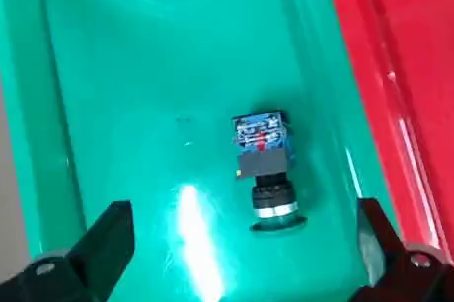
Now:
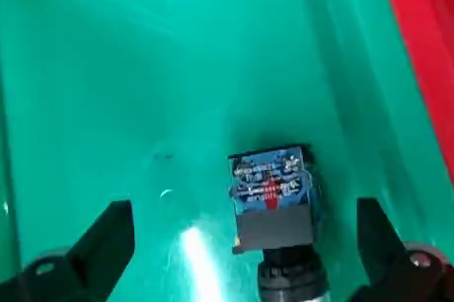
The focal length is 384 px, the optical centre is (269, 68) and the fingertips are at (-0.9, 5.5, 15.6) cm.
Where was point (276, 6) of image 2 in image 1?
[263, 13]
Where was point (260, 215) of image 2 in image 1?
[253, 155]
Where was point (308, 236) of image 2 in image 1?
[284, 167]
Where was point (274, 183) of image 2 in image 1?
[262, 134]
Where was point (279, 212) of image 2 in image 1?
[266, 153]
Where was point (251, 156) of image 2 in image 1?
[247, 118]
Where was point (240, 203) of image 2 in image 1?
[240, 147]
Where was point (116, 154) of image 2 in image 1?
[149, 117]
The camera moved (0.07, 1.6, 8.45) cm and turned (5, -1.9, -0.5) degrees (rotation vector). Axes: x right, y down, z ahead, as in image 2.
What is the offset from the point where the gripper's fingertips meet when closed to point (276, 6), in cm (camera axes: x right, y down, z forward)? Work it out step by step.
In image 1: (263, 13)
Lens distortion: small
Corrected for the turn = (263, 13) rotated by (-5, 1.9, 0.5) degrees = (276, 47)
Parallax in y = 47 − 6 = 41 px
Pixels from centre = 47 − 68 = -21 px
Depth = (focal length × move down − pixels from centre × move ahead) ÷ parallax = (384 × 1.6 − (-21) × 8.45) ÷ 41 = (614.4 − (-177.45)) ÷ 41 = 791.85 ÷ 41 = 19.3 cm
Right of the camera = (x − centre x) × depth ÷ focal length = (276 − 269) × 19.3 ÷ 384 = 0.4 cm
Down from the camera = (y − centre y) × depth ÷ focal length = (6 − 68) × 19.3 ÷ 384 = -3.1 cm
From the fingertips = (right, down, depth) − fingertips = (0.4, -3.1, 19.3) − (-0.9, 5.5, 15.6) = (1.3, -8.6, 3.7) cm
Between the fingers? no
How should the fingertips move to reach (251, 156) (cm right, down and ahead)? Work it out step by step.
In image 1: (247, 118)
Lens distortion: small
Corrected for the turn = (247, 118) rotated by (-5, 1.9, 0.5) degrees = (259, 152)
Parallax in x = 259 − 251 = 8 px, too small to triangulate
Depth by eye ≈ 16.7 cm
Right of the camera = (x − centre x) × depth ÷ focal length = (251 − 269) × 16.7 ÷ 384 = -0.8 cm
Down from the camera = (y − centre y) × depth ÷ focal length = (156 − 68) × 16.7 ÷ 384 = 3.8 cm
From the fingertips = (right, down, depth) − fingertips = (-0.8, 3.8, 16.7) − (-0.9, 5.5, 15.6) = (0.1, -1.7, 1.1) cm
Between the fingers? maybe
